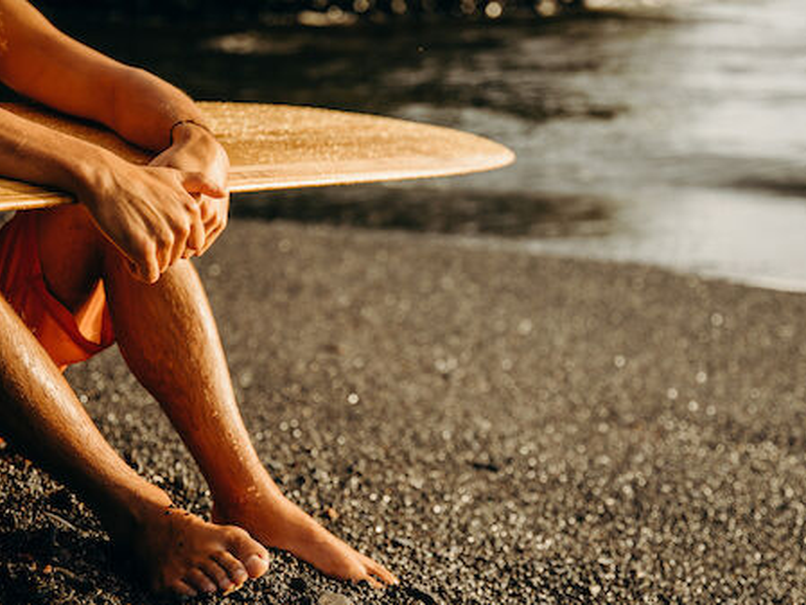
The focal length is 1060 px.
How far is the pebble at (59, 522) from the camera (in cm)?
187.0
